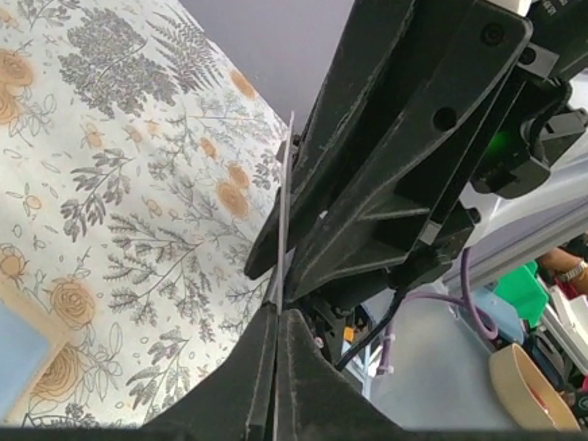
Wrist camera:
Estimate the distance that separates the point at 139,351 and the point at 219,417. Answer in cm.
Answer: 27.1 centimeters
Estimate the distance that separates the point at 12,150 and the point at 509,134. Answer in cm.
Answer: 28.9 centimeters
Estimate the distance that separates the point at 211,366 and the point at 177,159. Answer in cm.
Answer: 18.4 centimeters
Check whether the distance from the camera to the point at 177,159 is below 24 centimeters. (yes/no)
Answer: no
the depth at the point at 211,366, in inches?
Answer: 14.7 inches
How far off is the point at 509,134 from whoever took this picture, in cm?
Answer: 33.3 centimeters
